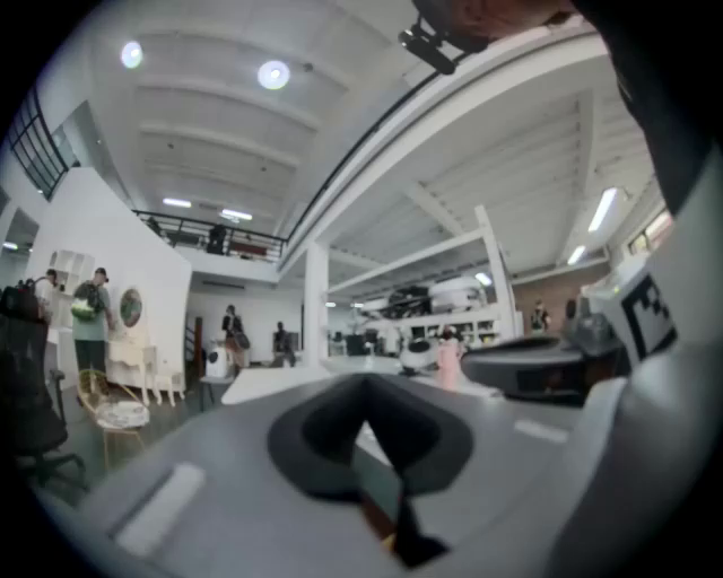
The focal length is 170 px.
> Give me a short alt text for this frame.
Fisheye gripper view of a busy white workshop with a mezzanine
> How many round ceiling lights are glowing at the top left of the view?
There are two round ceiling lights.
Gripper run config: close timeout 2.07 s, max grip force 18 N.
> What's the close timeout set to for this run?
The close timeout is set to 2.07 s.
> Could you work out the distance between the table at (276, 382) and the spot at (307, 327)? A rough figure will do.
1.1 m.
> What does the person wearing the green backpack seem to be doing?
They're standing by the white furniture near the curved wall, though the exact task isn't clear.
